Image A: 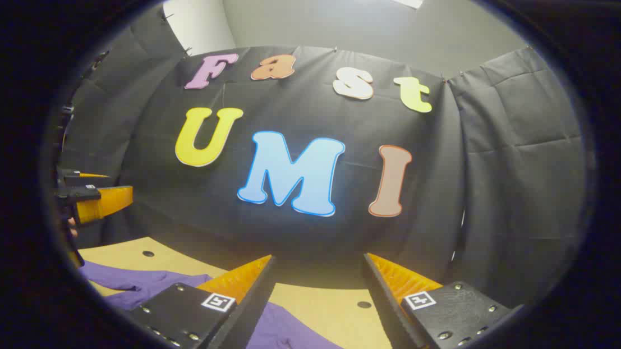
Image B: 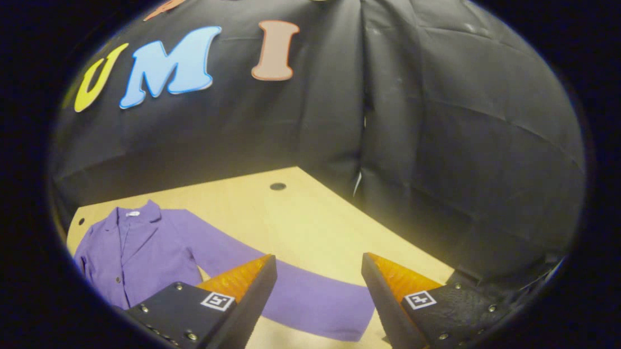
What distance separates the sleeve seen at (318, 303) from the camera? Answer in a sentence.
Looking through the camera, the sleeve seen at (318, 303) is about 19.6 cm away.
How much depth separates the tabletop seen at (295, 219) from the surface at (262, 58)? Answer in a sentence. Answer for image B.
How much farther the surface at (262, 58) is than the tabletop seen at (295, 219) from the camera: 6.7 cm.
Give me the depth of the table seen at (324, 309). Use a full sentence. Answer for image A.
The camera's distance to the table seen at (324, 309) comes out to 41.6 cm.
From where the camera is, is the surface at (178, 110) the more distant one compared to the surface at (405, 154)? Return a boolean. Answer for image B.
False
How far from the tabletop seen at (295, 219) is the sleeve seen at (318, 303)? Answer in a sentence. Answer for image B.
The actual distance between the sleeve seen at (318, 303) and the tabletop seen at (295, 219) is close to 23.4 cm.
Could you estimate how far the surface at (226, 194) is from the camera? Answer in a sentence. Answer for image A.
Seen from the camera, the surface at (226, 194) lies at a depth of 60.9 cm.
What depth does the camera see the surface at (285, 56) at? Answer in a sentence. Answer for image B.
The surface at (285, 56) has a depth from the camera of 51.0 cm.
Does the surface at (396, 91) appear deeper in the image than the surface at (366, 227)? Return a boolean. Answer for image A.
True
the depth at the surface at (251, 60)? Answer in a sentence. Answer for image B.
The range from the camera to the surface at (251, 60) is 46.2 cm.
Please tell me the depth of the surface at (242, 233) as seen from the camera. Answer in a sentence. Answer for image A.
In camera coordinates, the surface at (242, 233) has a depth of 58.7 cm.
